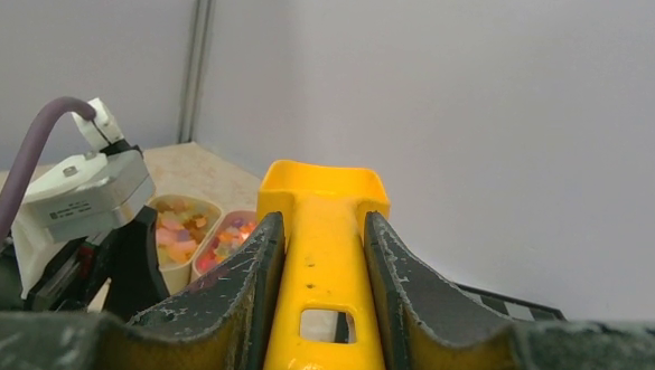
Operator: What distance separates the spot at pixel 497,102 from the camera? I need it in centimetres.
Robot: ~68.3 centimetres
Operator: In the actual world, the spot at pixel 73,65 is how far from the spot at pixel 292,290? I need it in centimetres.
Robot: ~87.2 centimetres
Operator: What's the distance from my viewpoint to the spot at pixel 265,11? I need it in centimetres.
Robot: ~88.8 centimetres
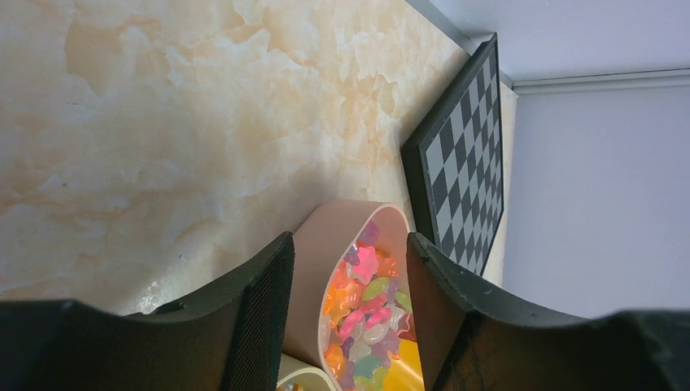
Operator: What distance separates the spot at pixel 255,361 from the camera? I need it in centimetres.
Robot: ~8.7 centimetres
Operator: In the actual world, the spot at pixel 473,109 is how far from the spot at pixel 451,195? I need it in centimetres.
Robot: ~11.9 centimetres
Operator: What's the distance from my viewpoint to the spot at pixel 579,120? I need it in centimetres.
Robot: ~78.8 centimetres
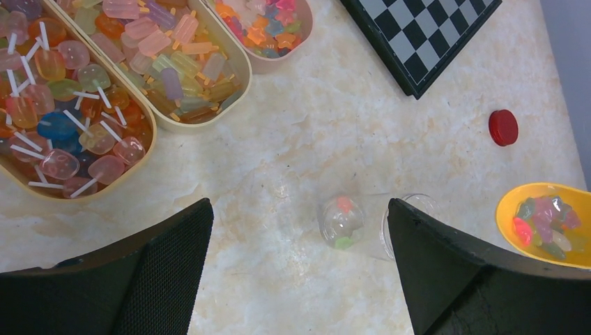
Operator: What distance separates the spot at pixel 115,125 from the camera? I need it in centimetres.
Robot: ~24.5 centimetres
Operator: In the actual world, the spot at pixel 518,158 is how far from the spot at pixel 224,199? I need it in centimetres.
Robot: ~53.2 centimetres
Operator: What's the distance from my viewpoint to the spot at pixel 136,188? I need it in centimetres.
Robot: ~27.2 centimetres
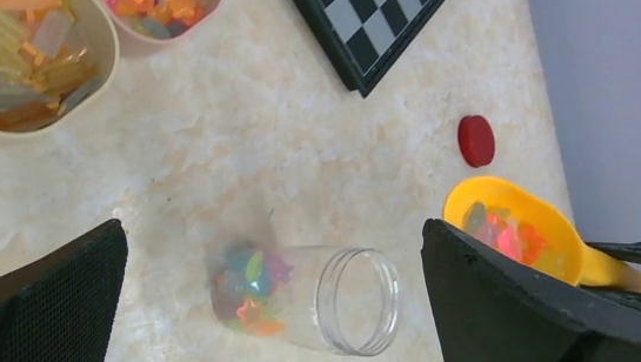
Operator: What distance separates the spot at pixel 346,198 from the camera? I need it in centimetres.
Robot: ~47.1 centimetres
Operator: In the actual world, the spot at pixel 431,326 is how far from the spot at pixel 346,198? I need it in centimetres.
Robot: ~17.5 centimetres
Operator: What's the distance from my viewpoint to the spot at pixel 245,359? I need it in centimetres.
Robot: ~37.5 centimetres
